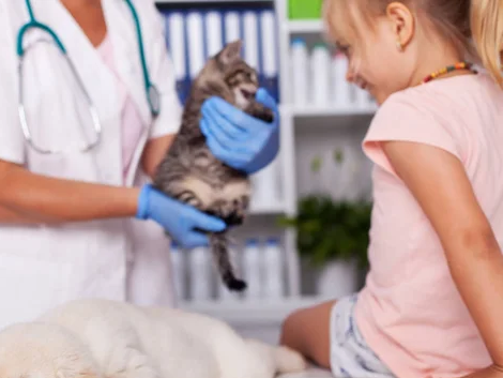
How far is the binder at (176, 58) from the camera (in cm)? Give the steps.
Opposite edges: (175, 11), (180, 102)
Actual span ≈ 31.9 cm
Apparent span = √((180 − 175)² + (102 − 11)²) = 91 px
Focal length ≈ 700 px
Distance = focal length × actual span ÷ apparent span = 700 × 31.9 ÷ 91 = 245.4 cm
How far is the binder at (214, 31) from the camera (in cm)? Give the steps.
Opposite edges: (211, 10), (213, 55)
Actual span ≈ 15.8 cm
Apparent span = √((213 − 211)² + (55 − 10)²) = 45 px
Distance = focal length × actual span ÷ apparent span = 700 × 15.8 ÷ 45 = 245.8 cm
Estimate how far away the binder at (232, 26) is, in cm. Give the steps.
Opposite edges: (231, 11), (233, 41)
Actual span ≈ 10.7 cm
Apparent span = √((233 − 231)² + (41 − 11)²) = 30 px
Distance = focal length × actual span ÷ apparent span = 700 × 10.7 ÷ 30 = 249.7 cm
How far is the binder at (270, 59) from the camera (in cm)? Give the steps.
Opposite edges: (272, 10), (273, 96)
Actual span ≈ 30.0 cm
Apparent span = √((273 − 272)² + (96 − 10)²) = 86 px
Distance = focal length × actual span ÷ apparent span = 700 × 30.0 ÷ 86 = 244.2 cm
